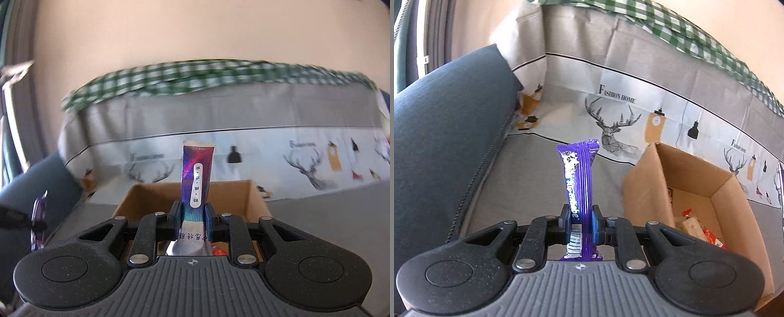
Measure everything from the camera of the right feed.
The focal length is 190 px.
Q: distance between the deer-print cover at column 613, row 121 and the cardboard box at column 648, row 186? No need to be exact.

Around 322 mm

Camera-to-purple snack bar at column 578, row 182 range? No need to be exact.

Around 141 mm

Going by depth from the camera, is the deer-print cover at column 613, row 121 the nearer one relative to the cardboard box at column 648, row 186? Return a boolean.

False

depth from camera for the point at column 477, row 89
No need to be exact.

Around 262 mm

